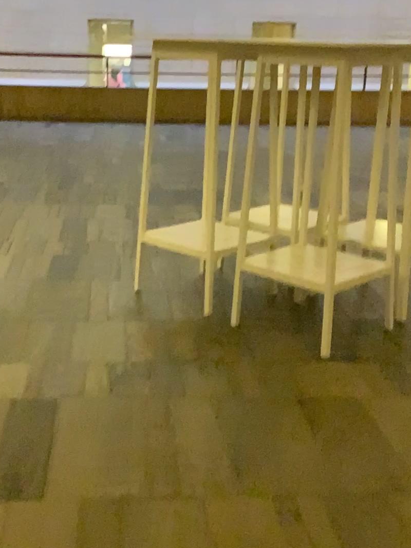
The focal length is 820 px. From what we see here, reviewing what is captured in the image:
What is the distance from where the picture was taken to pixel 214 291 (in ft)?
12.5

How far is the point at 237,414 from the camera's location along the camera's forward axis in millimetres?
2625

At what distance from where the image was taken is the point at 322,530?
6.71ft

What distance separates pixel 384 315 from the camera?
353cm

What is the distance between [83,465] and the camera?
7.50 feet

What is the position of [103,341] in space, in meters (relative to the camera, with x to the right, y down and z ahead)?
(-0.40, 0.26, 3.16)

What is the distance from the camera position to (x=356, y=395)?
2798mm

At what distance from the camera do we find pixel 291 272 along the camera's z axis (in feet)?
11.6

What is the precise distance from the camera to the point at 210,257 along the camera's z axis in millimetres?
3737

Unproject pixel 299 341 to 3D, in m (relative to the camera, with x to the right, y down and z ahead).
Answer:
(0.37, 0.27, 3.27)

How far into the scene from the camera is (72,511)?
207 centimetres
